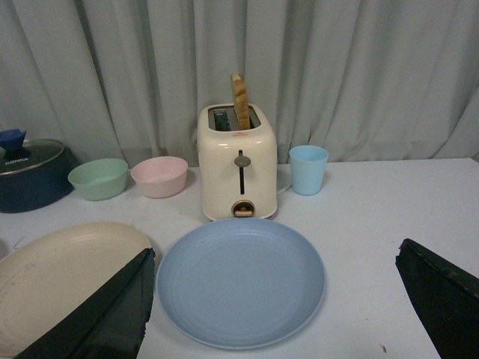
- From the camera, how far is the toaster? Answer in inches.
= 17.3
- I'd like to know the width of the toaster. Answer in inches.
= 4.9
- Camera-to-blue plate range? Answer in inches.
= 16.3
